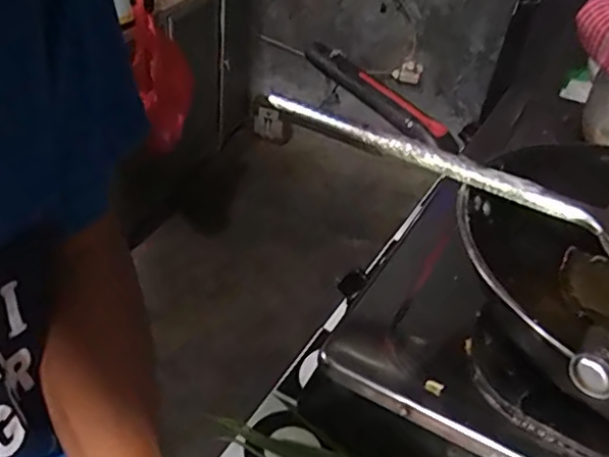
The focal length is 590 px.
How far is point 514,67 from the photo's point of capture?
1299 mm

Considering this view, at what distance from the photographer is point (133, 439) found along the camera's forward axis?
13.11 inches

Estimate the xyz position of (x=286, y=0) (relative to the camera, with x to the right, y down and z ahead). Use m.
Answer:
(-0.060, -0.746, 1.927)

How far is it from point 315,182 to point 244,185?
0.267 m

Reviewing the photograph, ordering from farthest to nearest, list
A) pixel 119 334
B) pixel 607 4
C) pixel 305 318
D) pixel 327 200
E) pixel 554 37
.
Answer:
pixel 327 200, pixel 305 318, pixel 554 37, pixel 607 4, pixel 119 334

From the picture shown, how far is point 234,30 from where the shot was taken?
2131mm

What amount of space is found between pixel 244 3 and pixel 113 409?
1.941 m

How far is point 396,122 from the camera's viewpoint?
0.499 metres

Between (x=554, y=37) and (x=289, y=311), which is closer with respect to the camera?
(x=554, y=37)

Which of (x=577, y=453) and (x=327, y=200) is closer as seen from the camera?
(x=577, y=453)

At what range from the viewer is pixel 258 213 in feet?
6.852

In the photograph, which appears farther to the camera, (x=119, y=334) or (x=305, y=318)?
(x=305, y=318)

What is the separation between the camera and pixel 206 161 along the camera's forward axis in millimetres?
2143

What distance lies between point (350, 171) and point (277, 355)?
84.3 cm

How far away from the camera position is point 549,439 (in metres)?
0.420

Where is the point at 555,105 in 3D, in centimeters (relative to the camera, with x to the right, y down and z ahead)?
(50.9, -24.9, 120.0)

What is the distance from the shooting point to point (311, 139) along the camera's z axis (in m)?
2.274

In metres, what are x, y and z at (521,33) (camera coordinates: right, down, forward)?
(0.469, -0.422, 1.278)

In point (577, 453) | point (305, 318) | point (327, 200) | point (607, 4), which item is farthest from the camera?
point (327, 200)

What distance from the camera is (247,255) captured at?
1935 millimetres

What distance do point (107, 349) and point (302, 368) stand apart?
11.18 inches

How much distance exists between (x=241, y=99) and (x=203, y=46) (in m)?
0.356

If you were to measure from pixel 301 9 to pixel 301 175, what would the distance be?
602 millimetres
